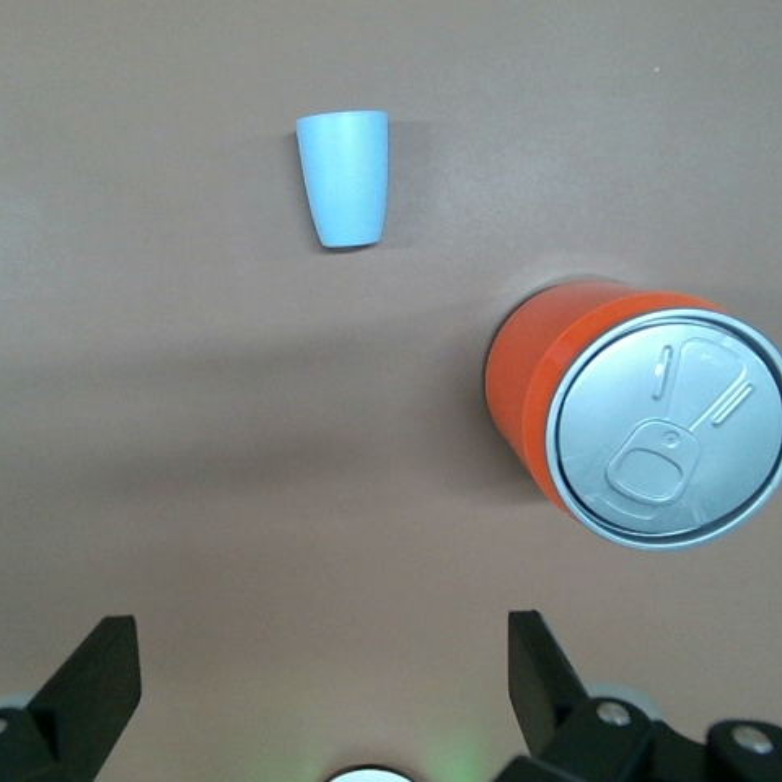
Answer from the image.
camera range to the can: 41 centimeters.
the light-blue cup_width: 7 centimeters.
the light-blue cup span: 11 centimeters.
